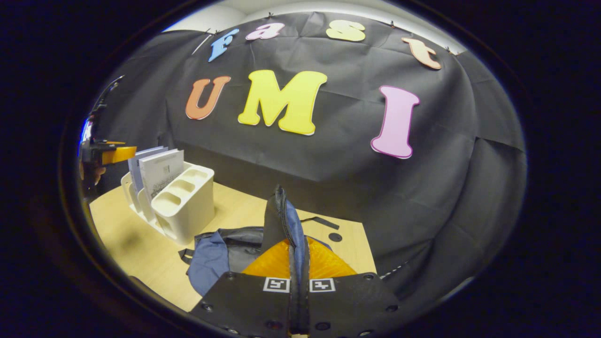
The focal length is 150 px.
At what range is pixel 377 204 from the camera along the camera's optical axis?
573 mm

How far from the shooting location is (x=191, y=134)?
0.710 m

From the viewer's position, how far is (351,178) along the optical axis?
55.3cm

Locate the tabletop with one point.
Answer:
[131, 244]

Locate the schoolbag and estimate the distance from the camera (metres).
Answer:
[220, 249], 0.338 metres

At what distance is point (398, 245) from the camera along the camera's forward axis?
565 millimetres

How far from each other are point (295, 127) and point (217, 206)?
0.485 metres

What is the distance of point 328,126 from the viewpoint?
517 mm

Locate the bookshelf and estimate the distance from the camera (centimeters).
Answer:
[185, 211], 31.4 centimeters

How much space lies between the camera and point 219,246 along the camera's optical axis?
13.59 inches

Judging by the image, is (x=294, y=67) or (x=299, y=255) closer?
(x=299, y=255)

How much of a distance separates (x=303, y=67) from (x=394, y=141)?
491 mm

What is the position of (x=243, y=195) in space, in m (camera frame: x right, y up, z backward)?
(-0.260, -0.068, -0.717)

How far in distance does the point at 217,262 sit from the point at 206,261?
1.15 inches

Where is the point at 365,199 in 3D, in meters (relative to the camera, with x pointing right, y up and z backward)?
(0.276, -0.074, -0.582)

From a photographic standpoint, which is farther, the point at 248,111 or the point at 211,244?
the point at 248,111

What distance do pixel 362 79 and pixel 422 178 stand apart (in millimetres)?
488

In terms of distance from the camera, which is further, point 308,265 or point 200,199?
point 200,199

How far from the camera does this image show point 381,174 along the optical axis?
51.2 cm

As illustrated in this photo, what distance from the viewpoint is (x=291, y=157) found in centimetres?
59.5
